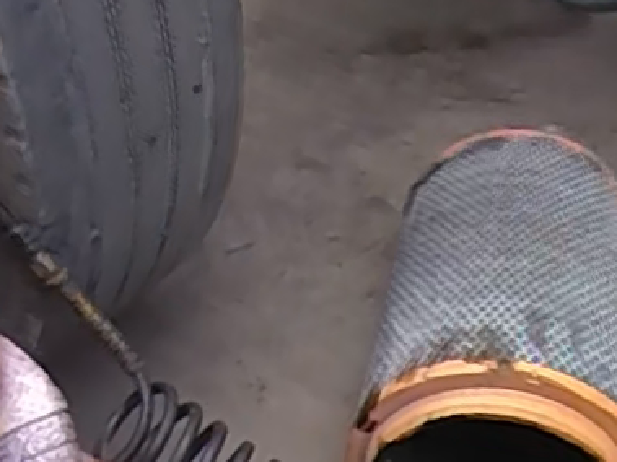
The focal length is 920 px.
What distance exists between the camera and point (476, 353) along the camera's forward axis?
78.6cm

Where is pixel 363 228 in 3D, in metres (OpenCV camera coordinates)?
(0.087, -0.004, 1.436)

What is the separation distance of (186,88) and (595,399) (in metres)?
0.440

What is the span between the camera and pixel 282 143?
1733 millimetres

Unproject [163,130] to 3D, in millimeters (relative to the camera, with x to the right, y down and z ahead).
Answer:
(-123, -85, 805)

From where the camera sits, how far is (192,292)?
50.83 inches

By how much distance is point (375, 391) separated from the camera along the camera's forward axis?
831mm

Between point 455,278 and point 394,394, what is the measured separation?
15.1 cm

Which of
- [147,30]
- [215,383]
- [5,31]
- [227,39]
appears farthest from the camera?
[215,383]

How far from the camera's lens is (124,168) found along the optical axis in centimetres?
79.0

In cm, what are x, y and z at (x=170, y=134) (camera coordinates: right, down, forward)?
(-11.9, -8.4, 81.7)

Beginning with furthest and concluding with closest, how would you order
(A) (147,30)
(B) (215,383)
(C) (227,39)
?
(B) (215,383), (C) (227,39), (A) (147,30)

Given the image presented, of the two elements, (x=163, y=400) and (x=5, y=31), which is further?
(x=163, y=400)

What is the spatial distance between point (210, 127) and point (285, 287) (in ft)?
1.661

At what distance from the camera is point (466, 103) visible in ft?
6.063

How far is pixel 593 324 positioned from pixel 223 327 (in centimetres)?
57.4

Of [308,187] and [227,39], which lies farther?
[308,187]

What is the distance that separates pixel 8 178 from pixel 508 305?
0.440m

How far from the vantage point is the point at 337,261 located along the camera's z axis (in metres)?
1.403

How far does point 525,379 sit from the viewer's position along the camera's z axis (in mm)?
760

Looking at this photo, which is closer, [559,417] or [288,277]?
[559,417]

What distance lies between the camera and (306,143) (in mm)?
1710

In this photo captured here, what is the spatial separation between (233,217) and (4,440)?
1197 millimetres
